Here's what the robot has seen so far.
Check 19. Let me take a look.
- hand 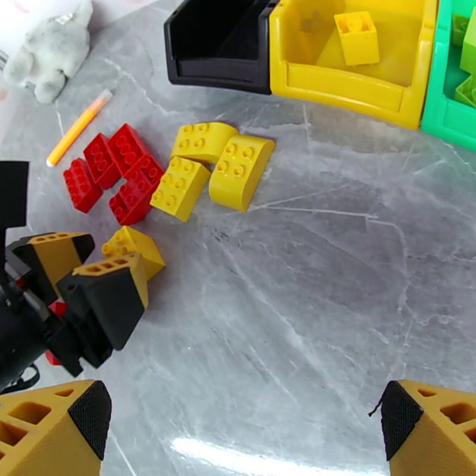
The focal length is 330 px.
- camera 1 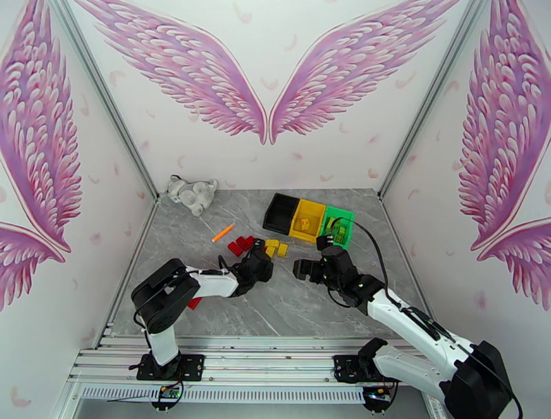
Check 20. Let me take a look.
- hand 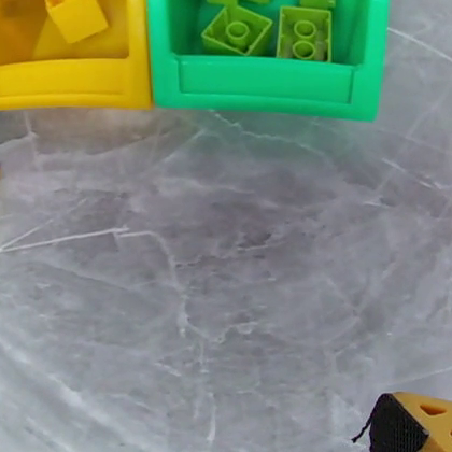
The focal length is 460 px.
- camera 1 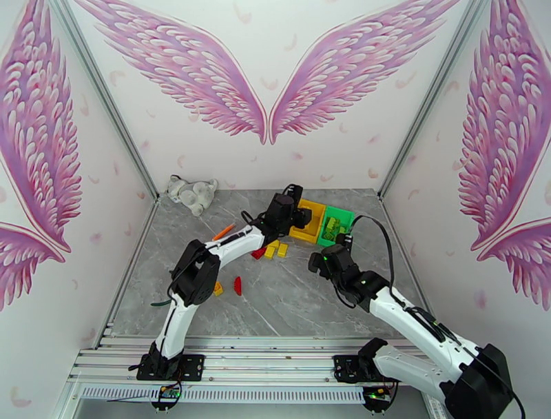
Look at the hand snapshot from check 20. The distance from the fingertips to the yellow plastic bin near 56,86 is 21.2 cm.
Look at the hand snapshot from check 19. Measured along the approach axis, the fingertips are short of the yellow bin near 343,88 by 17.7 cm.
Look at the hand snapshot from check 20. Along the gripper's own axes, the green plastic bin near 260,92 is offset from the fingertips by 4.2 cm to the right, 3.1 cm up and 16.8 cm forward.
